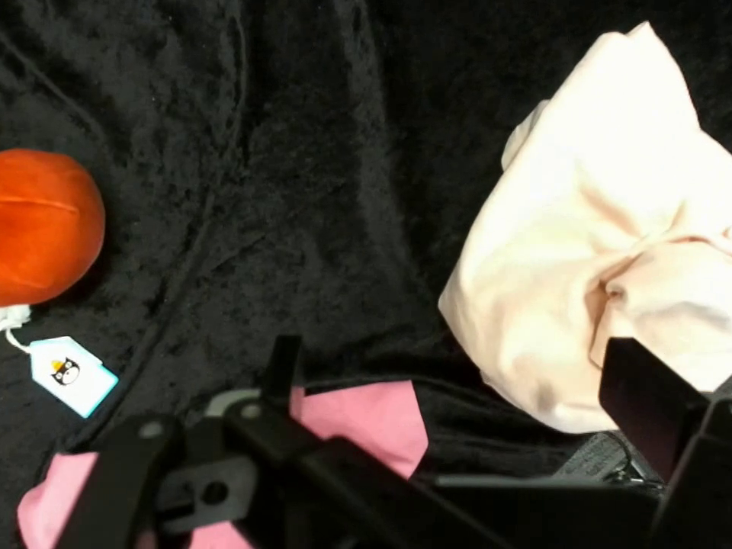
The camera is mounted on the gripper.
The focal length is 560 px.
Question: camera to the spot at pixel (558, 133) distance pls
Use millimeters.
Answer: 298mm.

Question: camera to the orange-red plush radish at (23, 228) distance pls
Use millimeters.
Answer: 261mm.

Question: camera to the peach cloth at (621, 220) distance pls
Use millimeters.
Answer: 307mm.

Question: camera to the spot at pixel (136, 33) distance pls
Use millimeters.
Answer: 316mm.

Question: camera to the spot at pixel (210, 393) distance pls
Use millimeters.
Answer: 342mm.

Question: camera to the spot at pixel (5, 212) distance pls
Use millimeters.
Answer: 257mm.

